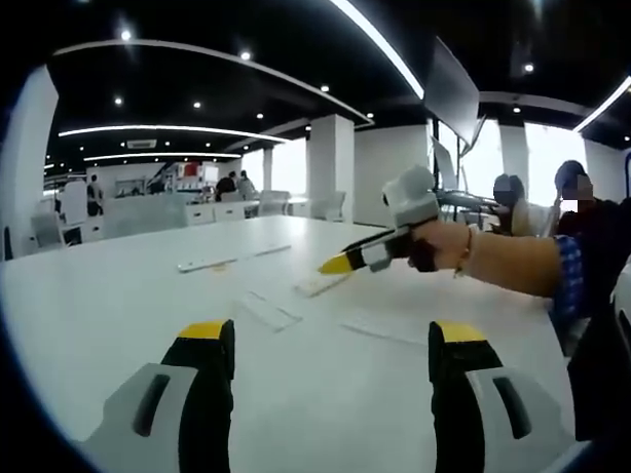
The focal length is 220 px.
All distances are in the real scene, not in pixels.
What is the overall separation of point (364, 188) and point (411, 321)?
505.4 centimetres

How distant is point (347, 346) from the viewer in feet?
0.671

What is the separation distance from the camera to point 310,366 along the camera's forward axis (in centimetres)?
17.5

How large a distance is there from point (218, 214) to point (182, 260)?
238.2cm

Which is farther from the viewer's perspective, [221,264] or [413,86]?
[413,86]

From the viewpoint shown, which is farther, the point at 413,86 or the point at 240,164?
the point at 240,164

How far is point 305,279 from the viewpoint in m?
0.399

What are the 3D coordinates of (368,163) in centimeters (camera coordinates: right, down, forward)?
(124.9, -175.0, 489.9)

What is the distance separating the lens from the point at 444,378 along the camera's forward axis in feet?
0.208

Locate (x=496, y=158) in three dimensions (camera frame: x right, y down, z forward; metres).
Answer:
(3.646, -1.615, 3.055)

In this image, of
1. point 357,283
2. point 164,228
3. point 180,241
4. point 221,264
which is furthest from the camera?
point 164,228

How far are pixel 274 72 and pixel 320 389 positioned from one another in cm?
340.3

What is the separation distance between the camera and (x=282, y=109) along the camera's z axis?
4053mm

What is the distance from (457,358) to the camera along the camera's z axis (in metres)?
0.065

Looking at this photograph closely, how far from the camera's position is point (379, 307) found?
28.6cm

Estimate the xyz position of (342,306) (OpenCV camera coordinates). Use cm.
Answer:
(3.8, 9.8, 29.4)

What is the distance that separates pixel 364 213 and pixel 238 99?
3.781 meters

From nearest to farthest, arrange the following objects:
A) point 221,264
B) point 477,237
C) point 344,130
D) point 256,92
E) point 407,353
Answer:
1. point 407,353
2. point 477,237
3. point 221,264
4. point 256,92
5. point 344,130

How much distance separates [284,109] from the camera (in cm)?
405.1

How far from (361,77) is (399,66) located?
1106 mm

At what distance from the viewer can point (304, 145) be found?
5.589m

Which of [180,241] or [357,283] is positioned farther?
[180,241]

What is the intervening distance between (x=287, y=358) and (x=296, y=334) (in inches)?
1.66
